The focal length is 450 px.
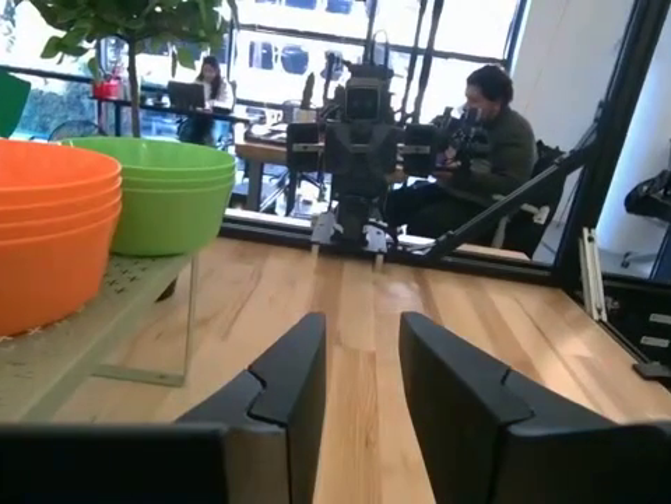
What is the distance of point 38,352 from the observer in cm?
17.6

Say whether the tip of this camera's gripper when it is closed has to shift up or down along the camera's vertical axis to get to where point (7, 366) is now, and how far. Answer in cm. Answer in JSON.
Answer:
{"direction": "down", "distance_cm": 2.2}

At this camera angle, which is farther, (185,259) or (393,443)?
(393,443)

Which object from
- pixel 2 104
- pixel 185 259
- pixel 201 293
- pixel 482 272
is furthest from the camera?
pixel 2 104

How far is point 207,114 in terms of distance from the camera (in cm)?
402.3

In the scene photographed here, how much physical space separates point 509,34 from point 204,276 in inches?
153.50

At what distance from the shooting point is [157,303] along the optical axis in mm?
516

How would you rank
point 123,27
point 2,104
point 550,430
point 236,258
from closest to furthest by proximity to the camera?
point 550,430 < point 123,27 < point 236,258 < point 2,104

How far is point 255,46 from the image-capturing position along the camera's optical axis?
3518 millimetres

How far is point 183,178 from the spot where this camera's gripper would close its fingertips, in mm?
188

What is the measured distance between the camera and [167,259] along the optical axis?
284 mm

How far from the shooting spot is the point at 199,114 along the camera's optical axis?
4037 mm

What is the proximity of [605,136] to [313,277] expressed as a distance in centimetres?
48.5

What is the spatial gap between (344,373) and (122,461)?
41.4 centimetres

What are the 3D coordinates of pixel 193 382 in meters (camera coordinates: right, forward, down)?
(-0.123, 0.388, 0.113)

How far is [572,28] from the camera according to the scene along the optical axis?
3631 mm

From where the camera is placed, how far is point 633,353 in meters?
0.569

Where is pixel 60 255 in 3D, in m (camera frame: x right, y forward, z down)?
(-0.110, 0.178, 0.001)

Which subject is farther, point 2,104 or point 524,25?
point 524,25

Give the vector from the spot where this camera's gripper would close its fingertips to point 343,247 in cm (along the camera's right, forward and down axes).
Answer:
(0.5, 64.8, -2.8)

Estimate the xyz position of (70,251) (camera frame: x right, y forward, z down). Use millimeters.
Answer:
(-108, 181, 0)

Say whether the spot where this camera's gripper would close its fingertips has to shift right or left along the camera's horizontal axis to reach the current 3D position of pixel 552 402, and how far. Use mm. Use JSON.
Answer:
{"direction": "right", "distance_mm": 23}

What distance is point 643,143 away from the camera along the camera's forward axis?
139.74 inches

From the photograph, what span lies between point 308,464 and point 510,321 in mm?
586

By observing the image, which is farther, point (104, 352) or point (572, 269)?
point (572, 269)

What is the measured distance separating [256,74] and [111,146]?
354.5 centimetres

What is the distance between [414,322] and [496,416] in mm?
39
